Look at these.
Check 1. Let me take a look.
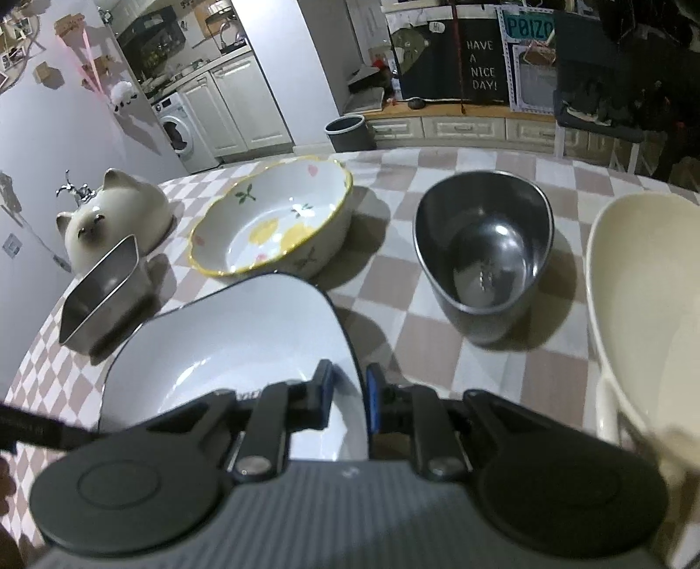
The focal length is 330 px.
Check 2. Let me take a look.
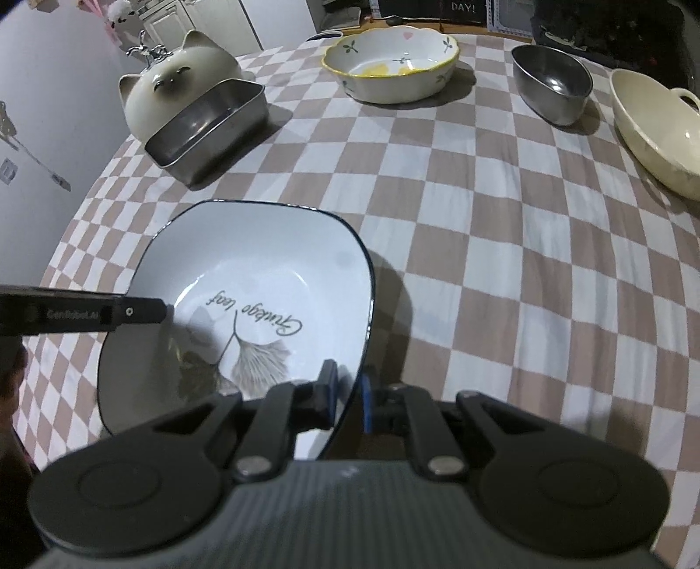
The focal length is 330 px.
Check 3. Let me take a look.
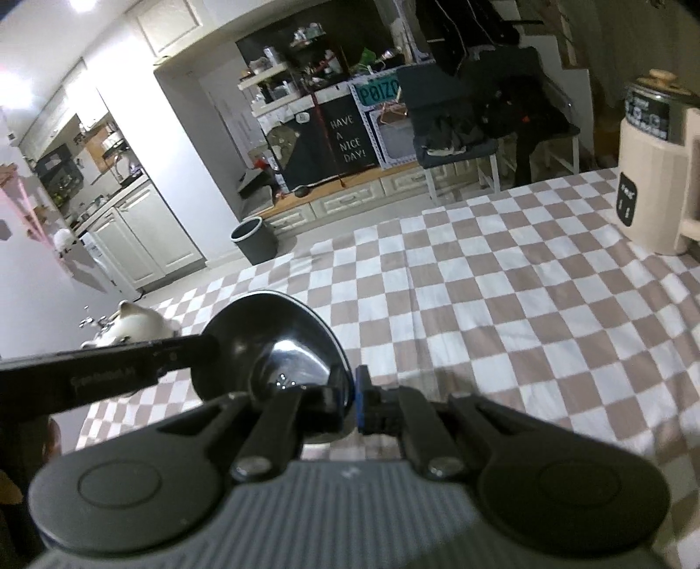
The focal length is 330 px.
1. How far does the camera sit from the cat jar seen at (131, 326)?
About 0.431 meters.
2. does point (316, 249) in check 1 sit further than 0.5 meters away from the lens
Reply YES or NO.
NO.
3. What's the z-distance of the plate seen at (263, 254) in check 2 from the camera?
About 0.215 meters.
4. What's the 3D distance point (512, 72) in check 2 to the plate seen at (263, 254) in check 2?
About 0.342 meters.
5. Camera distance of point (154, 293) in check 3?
About 2.393 meters.
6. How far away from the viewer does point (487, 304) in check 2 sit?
About 0.182 meters.
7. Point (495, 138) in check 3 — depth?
About 1.353 meters.
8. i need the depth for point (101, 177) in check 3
About 2.110 meters.
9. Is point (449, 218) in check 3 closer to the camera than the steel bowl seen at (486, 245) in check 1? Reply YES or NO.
NO.
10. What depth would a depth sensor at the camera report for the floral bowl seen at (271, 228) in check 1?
About 0.310 meters.
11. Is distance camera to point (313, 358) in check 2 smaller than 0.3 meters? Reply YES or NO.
YES.
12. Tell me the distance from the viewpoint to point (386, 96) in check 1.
About 1.747 meters.
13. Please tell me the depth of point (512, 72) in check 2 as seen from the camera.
About 0.274 meters.
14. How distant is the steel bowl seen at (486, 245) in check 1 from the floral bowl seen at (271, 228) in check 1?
About 0.201 meters.
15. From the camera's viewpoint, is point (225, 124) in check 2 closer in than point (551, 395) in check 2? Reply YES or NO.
NO.
